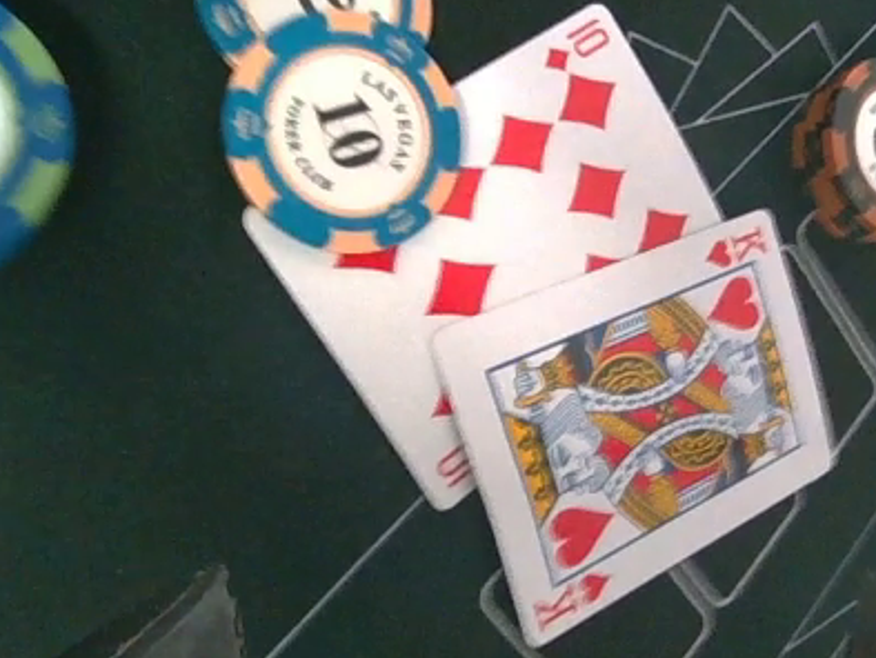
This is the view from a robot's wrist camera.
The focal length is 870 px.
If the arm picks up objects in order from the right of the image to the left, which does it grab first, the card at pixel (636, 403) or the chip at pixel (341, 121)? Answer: the card
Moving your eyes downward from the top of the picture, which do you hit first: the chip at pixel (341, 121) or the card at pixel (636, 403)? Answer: the chip
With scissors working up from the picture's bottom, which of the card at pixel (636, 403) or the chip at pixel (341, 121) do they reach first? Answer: the card
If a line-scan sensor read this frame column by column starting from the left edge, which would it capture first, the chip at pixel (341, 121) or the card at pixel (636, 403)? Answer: the chip
